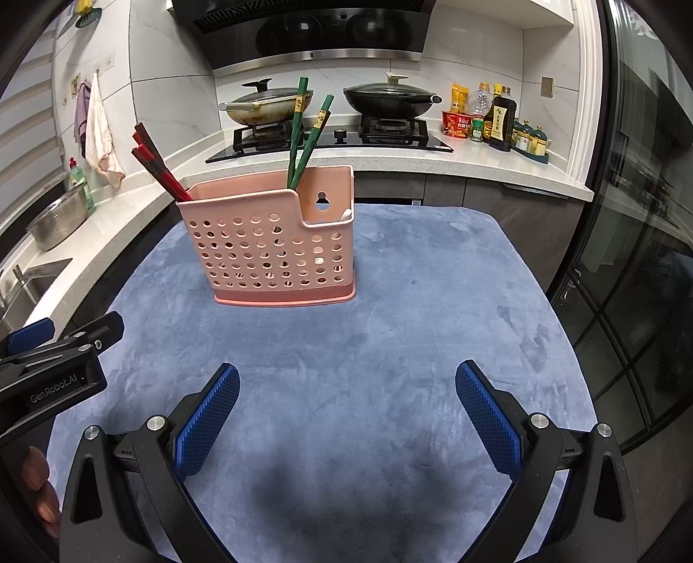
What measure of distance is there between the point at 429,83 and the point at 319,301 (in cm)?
114.0

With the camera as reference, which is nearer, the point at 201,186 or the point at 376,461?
the point at 376,461

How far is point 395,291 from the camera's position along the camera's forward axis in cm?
33.1

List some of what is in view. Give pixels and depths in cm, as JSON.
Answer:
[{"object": "pink perforated utensil holder", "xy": [277, 247], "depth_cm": 26.3}, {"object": "blue cloth", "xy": [390, 347], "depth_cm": 27.2}]

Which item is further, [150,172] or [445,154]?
[445,154]

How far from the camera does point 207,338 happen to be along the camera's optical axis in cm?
28.3

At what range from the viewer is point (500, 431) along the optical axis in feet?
0.215

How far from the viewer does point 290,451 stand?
0.643ft

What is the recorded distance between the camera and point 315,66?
0.831 m

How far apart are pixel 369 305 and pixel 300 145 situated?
1.996ft

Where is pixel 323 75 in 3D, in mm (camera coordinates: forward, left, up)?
(865, 103, 917)

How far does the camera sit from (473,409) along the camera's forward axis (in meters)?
0.087

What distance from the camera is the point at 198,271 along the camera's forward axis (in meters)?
0.373

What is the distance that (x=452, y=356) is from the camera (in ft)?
0.852

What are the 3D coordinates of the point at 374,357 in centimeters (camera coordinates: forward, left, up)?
(26.4, -2.7, -6.6)

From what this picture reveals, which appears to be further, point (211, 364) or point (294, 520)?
point (211, 364)

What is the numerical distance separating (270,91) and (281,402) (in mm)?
921

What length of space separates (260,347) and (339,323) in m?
0.092
